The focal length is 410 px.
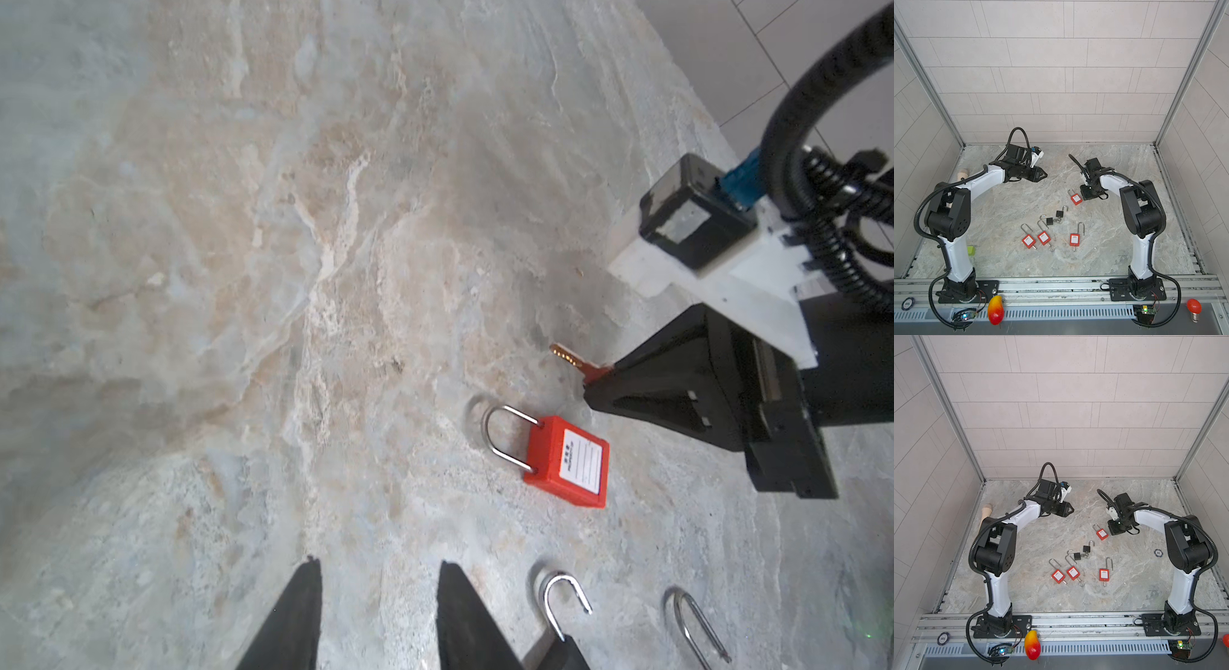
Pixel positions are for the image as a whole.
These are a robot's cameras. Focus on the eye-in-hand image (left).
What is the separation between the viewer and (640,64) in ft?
1.595

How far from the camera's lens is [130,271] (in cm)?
16.9

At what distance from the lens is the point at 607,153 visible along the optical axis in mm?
406

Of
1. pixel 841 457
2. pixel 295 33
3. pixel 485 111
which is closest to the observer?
pixel 295 33

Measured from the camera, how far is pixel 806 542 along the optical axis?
0.392 m

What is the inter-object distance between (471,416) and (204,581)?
0.157 m

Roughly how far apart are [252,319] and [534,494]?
0.191 metres

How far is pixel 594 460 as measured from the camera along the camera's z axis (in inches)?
10.30

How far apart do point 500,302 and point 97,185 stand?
0.777 ft

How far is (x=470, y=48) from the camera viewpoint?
0.346 m

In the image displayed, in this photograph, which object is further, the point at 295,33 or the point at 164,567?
the point at 295,33

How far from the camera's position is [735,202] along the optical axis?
17.5cm

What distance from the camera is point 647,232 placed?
0.613ft

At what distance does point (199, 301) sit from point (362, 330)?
0.085m

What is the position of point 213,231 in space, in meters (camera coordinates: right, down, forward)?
(-0.122, -0.051, 0.195)

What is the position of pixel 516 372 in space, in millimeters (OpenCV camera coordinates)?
(43, 24, 276)

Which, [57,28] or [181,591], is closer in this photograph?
[181,591]
